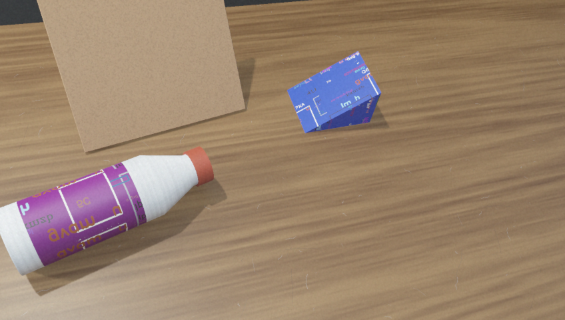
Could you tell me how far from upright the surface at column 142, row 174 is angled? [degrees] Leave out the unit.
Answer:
81
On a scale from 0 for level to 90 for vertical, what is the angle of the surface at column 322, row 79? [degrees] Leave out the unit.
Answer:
32
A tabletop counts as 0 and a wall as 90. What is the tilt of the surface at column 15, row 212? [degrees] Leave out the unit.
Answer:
13
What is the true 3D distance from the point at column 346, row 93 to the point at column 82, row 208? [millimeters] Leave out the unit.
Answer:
256
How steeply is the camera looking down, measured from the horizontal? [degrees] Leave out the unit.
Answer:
53
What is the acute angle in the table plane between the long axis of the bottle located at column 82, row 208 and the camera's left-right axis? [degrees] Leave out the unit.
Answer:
32
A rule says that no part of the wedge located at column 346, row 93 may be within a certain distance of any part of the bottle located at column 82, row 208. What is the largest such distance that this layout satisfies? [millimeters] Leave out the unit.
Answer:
108
